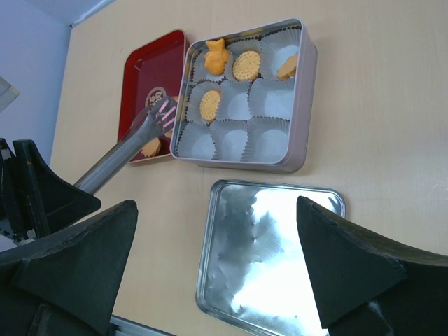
How far am I from the orange flower cookie at [217, 57], measured at the fingertips (cm)?
Answer: 32.0 cm.
How far am I from the white fluted paper cup at [271, 97], measured at the fingertips (cm)?
Answer: 26.7 cm.
